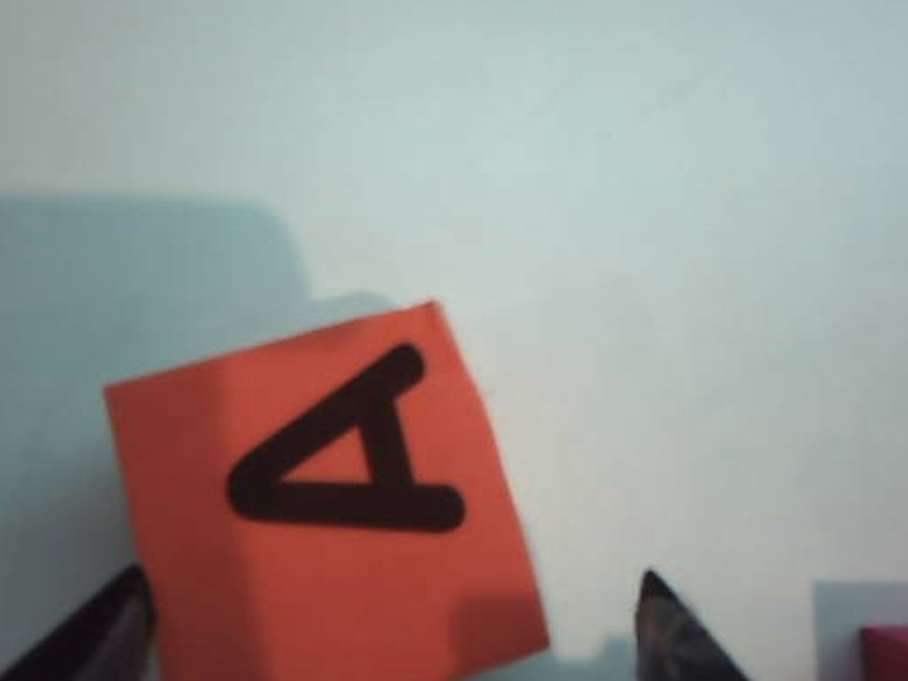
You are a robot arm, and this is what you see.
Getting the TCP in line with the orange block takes 1.0 centimetres left and 0.1 centimetres up.
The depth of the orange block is 10.5 centimetres.
